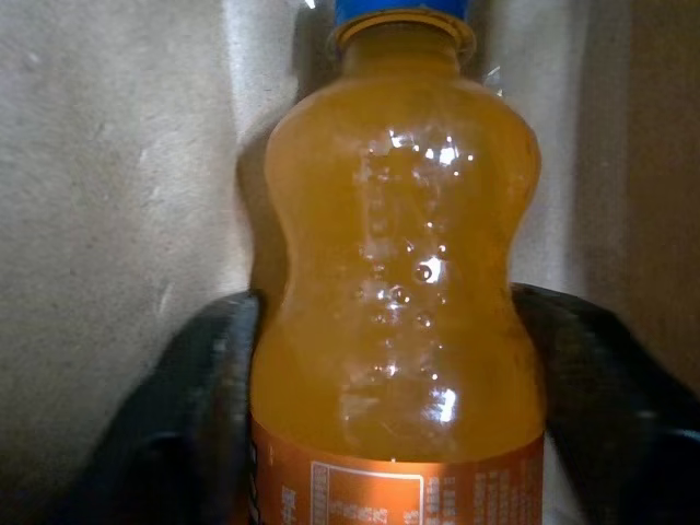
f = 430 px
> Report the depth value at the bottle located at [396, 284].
Roughly 7.5 cm.
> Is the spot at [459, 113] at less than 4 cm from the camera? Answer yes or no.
No.
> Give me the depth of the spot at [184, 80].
Roughly 8.7 cm.
